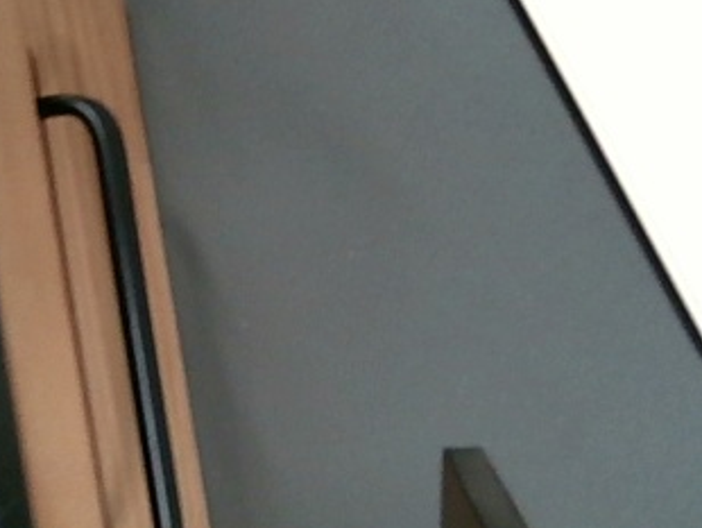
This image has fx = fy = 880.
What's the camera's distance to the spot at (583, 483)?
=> 409 mm
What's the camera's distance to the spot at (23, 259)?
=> 237 mm
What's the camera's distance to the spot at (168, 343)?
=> 390 mm
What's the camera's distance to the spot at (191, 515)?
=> 396 mm
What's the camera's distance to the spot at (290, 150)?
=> 396 mm
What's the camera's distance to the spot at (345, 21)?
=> 384 mm
